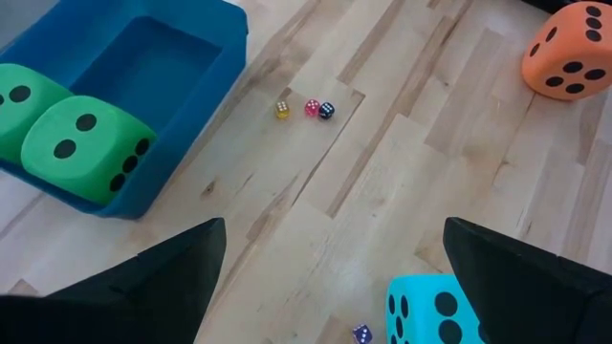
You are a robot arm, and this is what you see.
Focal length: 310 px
From the viewpoint of this photo, the tiny dice at [311, 108] is 14.3 in away.
Relative to where the gripper currently aims, the blue tray at [147, 53] lies 8.4 in to the left and 2.6 in up.
Pointing the fingers straight at the teal die at [432, 318] calls for a shift of 3.1 in to the right and 4.6 in down.
Along the gripper's pointing direction, the teal die at [432, 318] lies ahead of the fingertips by 3.0 in.
